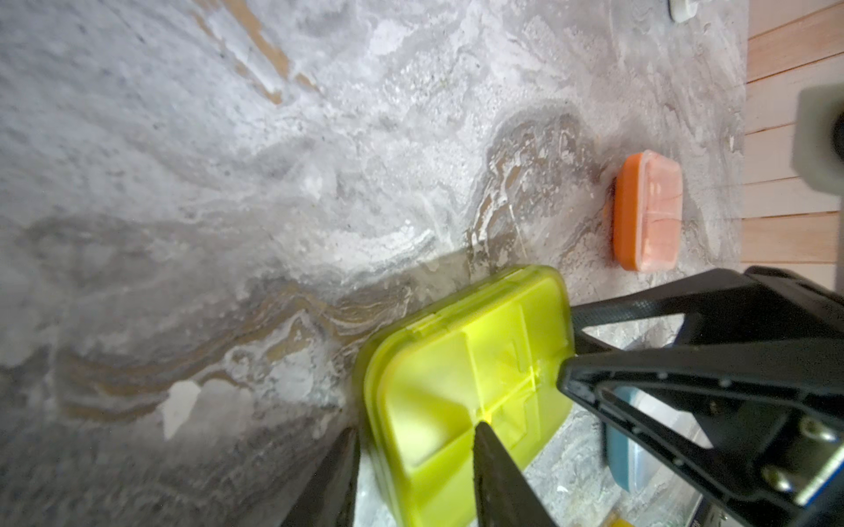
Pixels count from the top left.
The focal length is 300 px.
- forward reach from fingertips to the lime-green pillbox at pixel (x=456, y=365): 0.7 cm
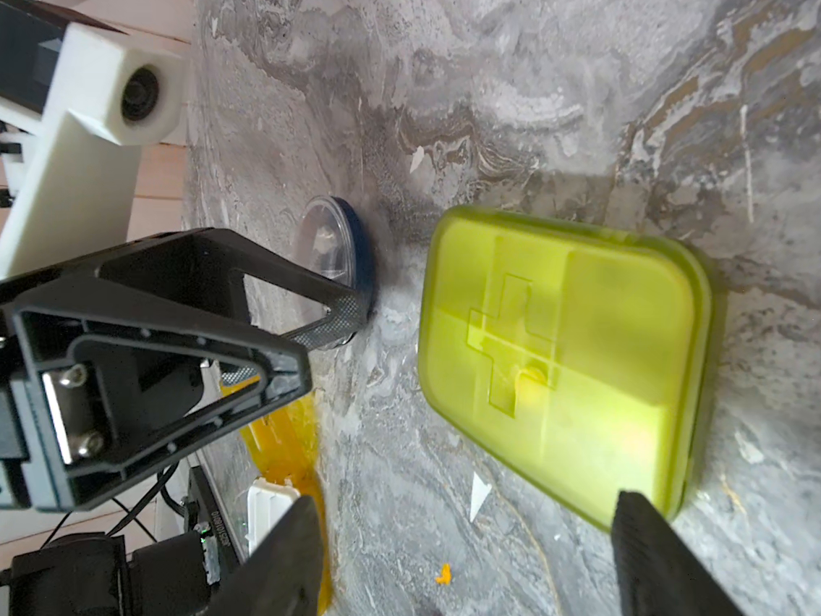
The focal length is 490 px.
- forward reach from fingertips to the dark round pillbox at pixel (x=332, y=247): 16.2 cm
